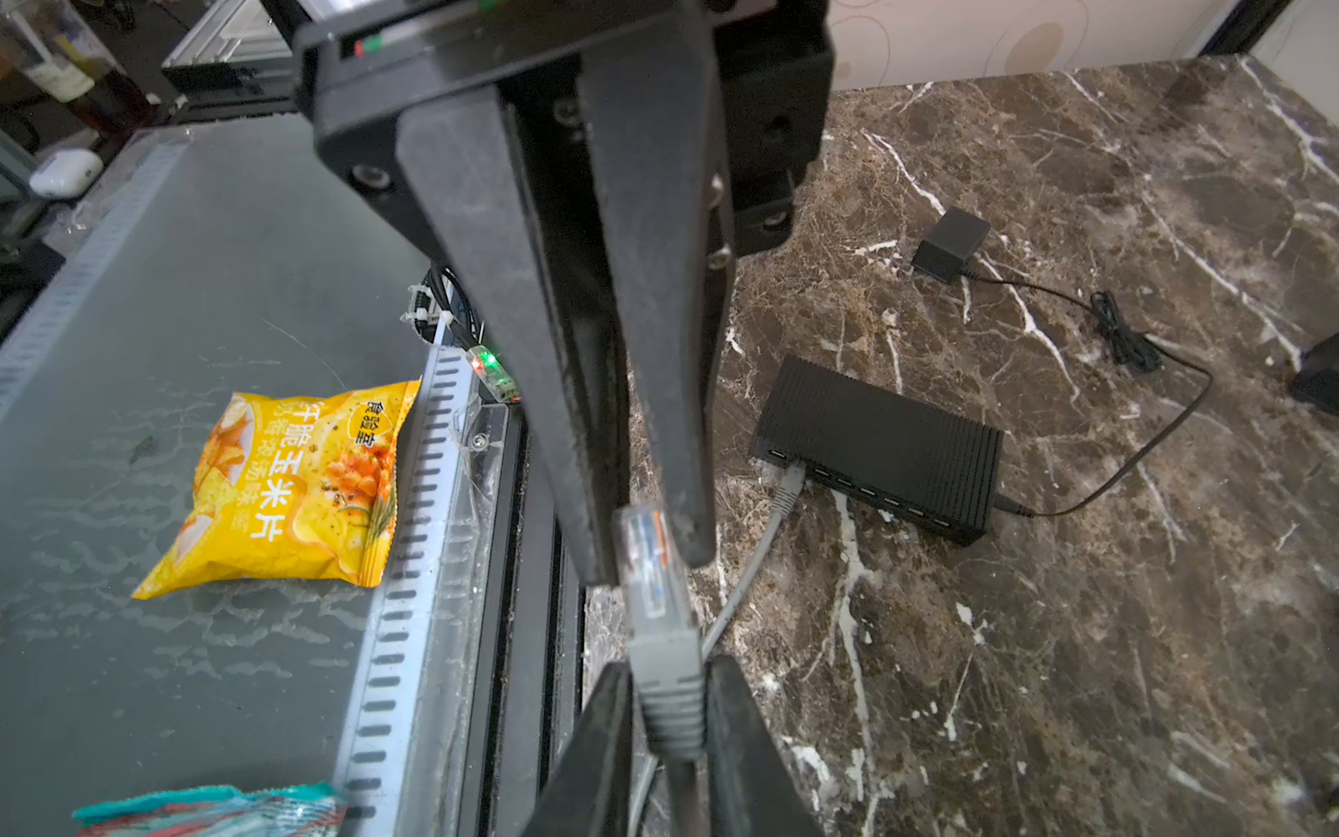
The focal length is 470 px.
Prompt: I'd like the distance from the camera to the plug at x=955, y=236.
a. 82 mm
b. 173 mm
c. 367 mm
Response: c

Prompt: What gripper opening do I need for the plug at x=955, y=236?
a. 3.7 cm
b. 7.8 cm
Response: a

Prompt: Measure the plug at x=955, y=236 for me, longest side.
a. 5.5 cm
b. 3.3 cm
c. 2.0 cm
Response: a

